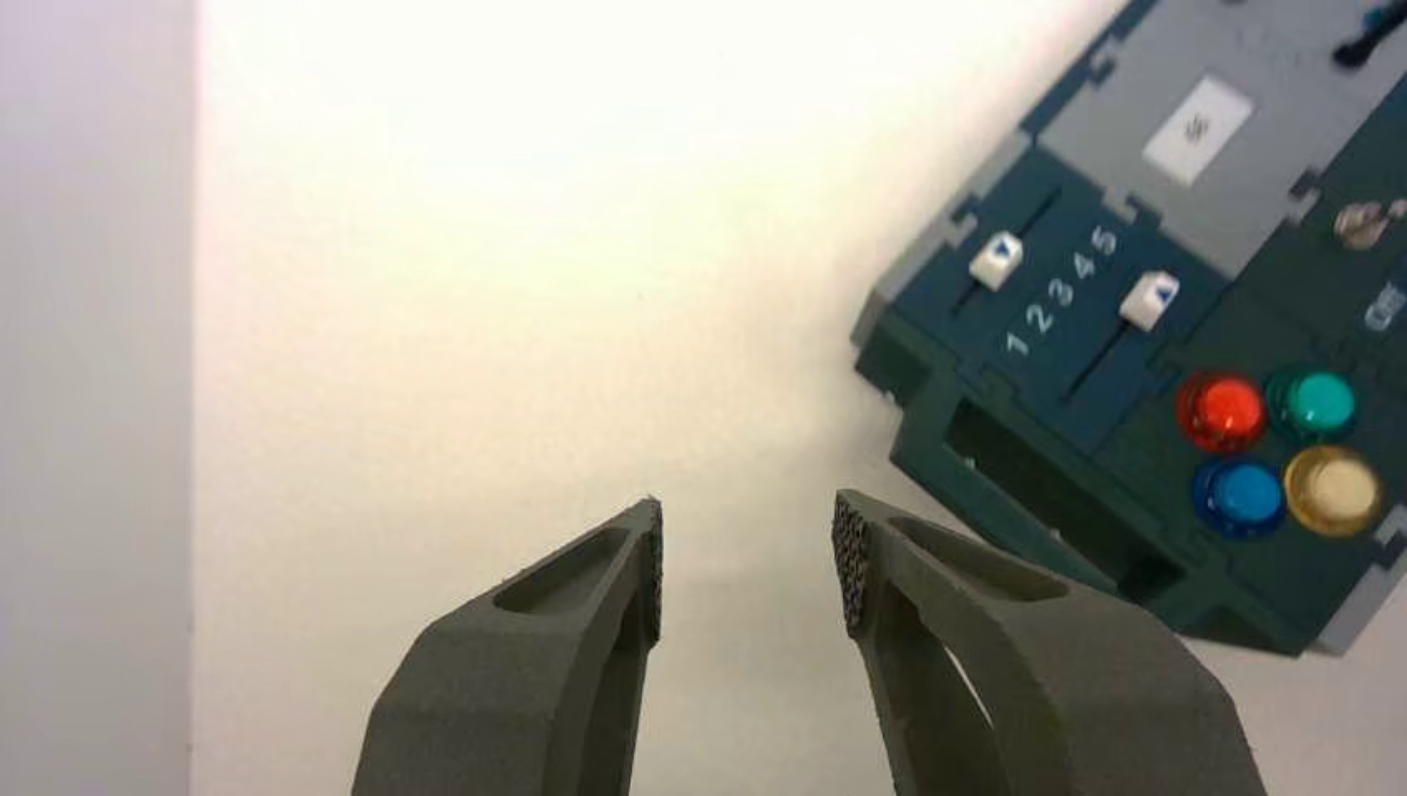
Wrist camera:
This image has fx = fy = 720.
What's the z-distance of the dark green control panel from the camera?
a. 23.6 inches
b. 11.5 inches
b.
